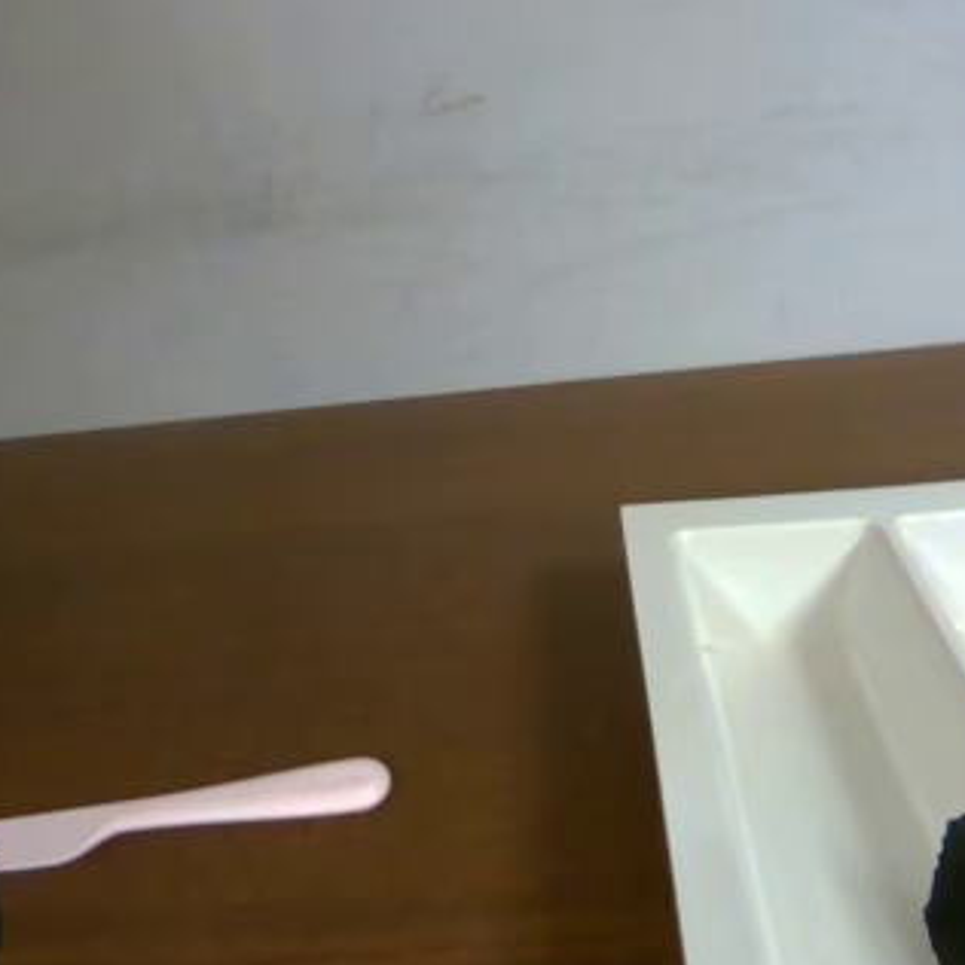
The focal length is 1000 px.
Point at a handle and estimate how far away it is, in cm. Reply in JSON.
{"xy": [334, 789], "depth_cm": 33.2}
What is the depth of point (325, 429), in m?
0.589
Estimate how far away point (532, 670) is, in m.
0.376
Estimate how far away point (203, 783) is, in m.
0.343
